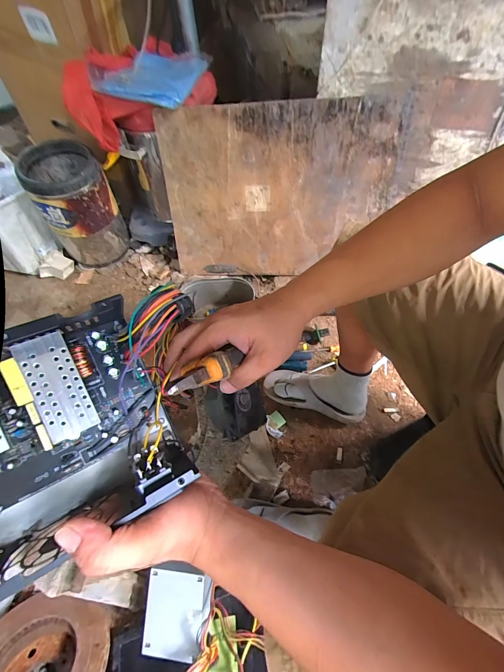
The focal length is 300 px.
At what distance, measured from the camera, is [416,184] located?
35.03 inches

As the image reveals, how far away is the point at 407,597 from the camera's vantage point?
0.687ft

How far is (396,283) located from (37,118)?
4.809ft

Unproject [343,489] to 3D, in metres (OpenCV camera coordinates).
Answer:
(0.214, 0.360, 0.704)

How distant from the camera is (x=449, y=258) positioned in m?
0.30

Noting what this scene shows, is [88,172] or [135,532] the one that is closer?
[135,532]

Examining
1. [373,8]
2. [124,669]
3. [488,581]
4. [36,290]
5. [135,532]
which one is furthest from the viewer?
[36,290]

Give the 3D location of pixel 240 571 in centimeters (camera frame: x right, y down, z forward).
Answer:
(-0.8, 16.2, 20.7)

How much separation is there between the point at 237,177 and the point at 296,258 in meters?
0.32

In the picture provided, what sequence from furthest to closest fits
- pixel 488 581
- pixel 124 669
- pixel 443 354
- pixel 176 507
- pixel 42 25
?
pixel 42 25 → pixel 124 669 → pixel 443 354 → pixel 488 581 → pixel 176 507

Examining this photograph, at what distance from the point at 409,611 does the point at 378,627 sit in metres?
0.03

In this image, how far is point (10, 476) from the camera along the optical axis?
23.5 cm

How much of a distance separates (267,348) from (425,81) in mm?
910

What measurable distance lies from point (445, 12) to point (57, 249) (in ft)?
4.48

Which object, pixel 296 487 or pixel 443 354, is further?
pixel 296 487

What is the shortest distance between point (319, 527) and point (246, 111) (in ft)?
3.44

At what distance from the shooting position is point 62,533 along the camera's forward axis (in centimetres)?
17.5

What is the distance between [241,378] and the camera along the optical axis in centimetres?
27.2

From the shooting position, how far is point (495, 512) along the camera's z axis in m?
0.29

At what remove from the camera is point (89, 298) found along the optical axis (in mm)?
1135

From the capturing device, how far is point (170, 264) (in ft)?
3.95

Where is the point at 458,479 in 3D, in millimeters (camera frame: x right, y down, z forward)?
(228, 158, 331)

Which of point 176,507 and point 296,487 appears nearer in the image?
point 176,507
